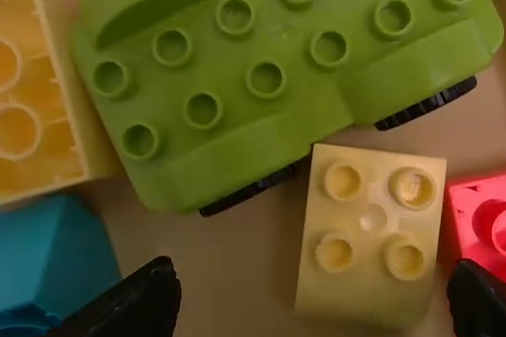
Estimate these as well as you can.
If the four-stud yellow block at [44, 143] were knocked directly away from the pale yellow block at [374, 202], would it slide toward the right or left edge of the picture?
left

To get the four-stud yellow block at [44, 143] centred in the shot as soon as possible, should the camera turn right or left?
left

